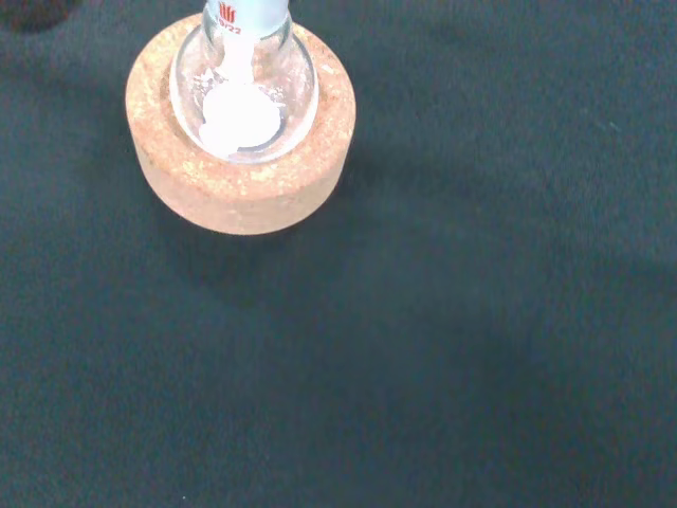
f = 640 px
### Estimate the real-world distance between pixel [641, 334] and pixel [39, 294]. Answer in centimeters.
approx 21.8 centimeters

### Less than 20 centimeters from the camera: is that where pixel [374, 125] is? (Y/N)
N.

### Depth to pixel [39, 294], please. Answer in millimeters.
Somewhere near 217 millimeters.

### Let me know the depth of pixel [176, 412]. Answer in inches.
Its depth is about 8.3 inches.

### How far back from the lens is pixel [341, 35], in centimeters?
Roughly 27.9 centimeters.

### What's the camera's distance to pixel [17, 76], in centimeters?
It's roughly 24.6 centimeters from the lens.

